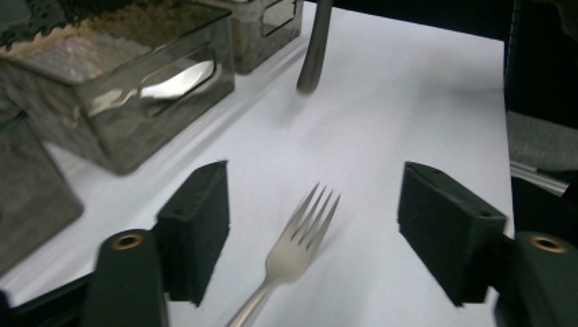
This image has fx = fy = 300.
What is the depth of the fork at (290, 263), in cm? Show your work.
Actual span ≈ 2.4 cm
Edge pixels: (271, 251), (304, 272)
Span in the image = √((304 - 271)² + (272 - 251)²) = 39 px
Depth = focal length · actual span / span in the image = 300 · 2.4 / 39 = 18.5 cm
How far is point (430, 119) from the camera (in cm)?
29.3
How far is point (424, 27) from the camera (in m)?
0.483
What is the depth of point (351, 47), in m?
0.411
